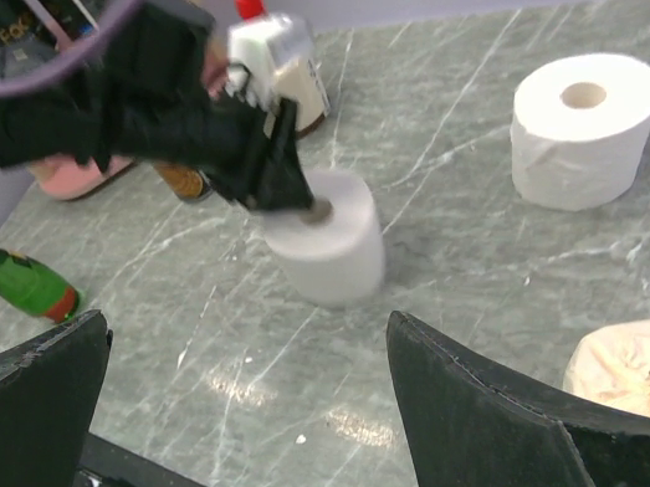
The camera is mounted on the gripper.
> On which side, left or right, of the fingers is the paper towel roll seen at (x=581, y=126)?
It's right for the paper towel roll seen at (x=581, y=126).
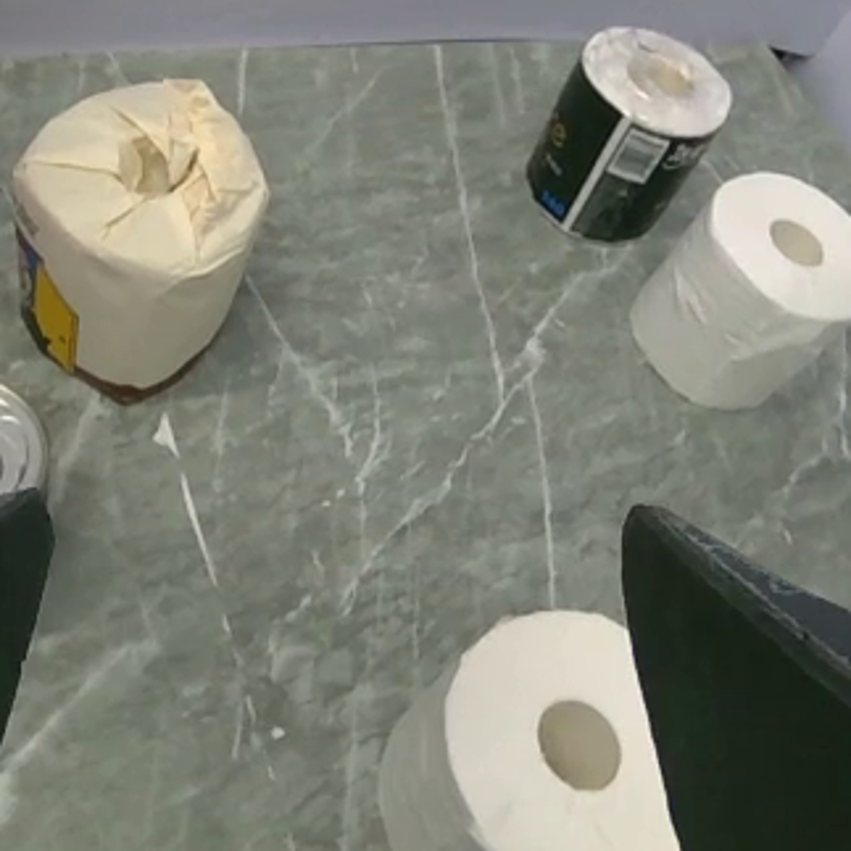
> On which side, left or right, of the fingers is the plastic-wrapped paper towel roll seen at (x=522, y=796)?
It's right for the plastic-wrapped paper towel roll seen at (x=522, y=796).
